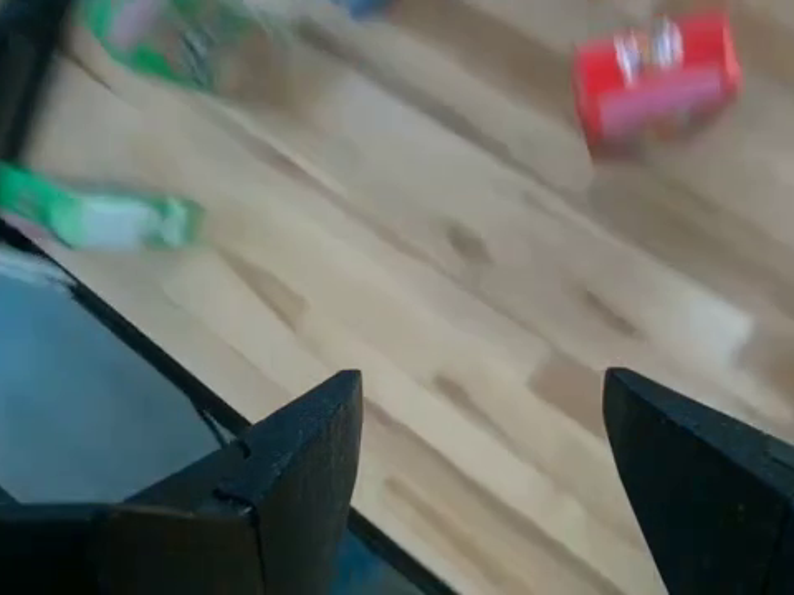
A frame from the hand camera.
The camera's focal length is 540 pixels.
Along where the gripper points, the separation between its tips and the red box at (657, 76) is 18 cm.
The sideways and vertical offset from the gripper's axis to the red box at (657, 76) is 9 cm to the right and 7 cm up.
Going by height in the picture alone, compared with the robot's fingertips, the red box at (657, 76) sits higher.
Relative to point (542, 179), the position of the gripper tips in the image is lower.
